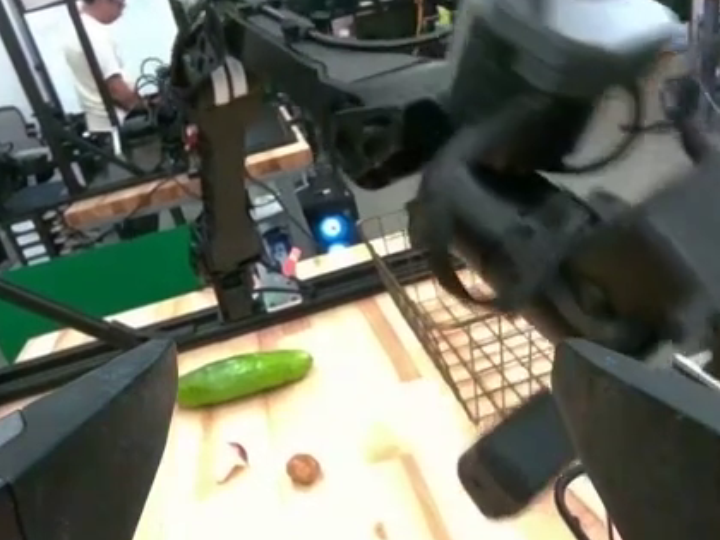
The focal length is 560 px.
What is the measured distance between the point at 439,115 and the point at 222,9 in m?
0.24

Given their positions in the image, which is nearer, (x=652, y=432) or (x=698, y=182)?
(x=652, y=432)

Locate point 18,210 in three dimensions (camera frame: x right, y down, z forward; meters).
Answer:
(-1.131, -0.199, 1.772)

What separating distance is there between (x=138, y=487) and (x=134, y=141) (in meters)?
1.85

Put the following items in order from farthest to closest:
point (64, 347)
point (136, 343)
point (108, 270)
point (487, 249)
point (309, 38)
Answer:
point (108, 270), point (64, 347), point (136, 343), point (309, 38), point (487, 249)

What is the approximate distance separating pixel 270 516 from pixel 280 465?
5.9cm

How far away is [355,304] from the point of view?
75.4cm

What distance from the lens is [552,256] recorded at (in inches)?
8.85

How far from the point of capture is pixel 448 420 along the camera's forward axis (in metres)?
0.52

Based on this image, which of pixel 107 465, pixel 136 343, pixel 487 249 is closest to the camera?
pixel 107 465

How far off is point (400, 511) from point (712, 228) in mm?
334

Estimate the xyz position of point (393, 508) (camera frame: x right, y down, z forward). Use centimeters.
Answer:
(2.6, 18.8, 44.1)

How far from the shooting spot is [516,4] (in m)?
0.20

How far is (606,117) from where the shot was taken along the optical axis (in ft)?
0.69

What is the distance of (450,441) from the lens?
1.623 ft

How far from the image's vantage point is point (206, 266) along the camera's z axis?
69.3cm

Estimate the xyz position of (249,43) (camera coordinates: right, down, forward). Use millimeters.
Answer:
(-78, -160, 390)

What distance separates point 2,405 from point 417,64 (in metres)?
0.70

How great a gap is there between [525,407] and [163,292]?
1567 millimetres

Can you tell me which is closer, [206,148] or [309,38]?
[309,38]

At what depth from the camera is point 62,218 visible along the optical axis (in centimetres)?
167.3

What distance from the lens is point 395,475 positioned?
470 mm

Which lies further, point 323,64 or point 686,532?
point 323,64
